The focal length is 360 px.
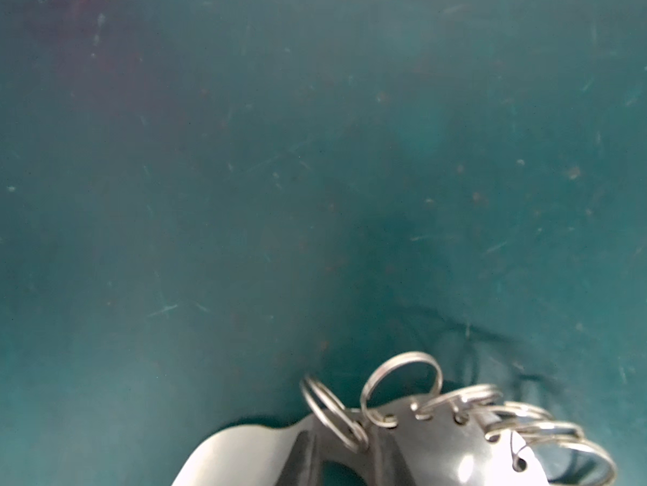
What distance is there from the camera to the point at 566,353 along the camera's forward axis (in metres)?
0.091

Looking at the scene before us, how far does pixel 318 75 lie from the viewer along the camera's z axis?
10.1 centimetres

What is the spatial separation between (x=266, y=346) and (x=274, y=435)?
0.023m

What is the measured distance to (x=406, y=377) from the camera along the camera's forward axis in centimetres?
9.7

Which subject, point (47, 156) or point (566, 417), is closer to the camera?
point (566, 417)

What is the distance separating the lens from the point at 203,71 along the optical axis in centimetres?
10.6

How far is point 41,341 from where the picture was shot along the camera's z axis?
0.112 meters

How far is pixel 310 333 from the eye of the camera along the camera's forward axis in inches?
3.95

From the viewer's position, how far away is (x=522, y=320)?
9.2 cm

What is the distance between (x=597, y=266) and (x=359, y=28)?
86mm

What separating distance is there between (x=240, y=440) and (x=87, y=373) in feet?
0.160

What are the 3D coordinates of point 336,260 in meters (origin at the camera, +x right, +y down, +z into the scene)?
(0.004, 0.004, 0.100)

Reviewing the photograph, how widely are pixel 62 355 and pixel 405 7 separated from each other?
0.135 metres

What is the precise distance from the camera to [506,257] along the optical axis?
0.093 metres

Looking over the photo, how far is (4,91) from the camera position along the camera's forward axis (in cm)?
11.4

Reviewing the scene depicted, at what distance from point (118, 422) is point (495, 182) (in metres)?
0.123

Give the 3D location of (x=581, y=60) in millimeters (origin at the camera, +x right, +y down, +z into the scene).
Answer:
(67, -45, 91)

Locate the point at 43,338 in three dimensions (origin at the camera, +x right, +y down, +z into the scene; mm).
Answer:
(-82, 26, 112)

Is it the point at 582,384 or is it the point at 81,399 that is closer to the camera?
the point at 582,384

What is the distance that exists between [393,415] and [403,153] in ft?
0.216
